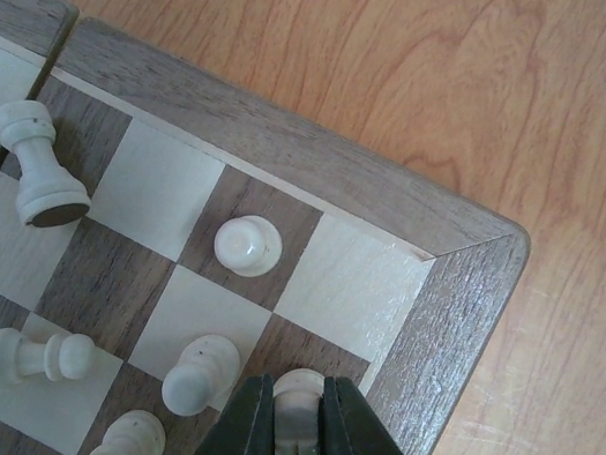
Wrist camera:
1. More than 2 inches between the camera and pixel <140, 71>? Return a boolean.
true
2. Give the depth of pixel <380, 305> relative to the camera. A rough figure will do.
I'd estimate 0.12 metres.
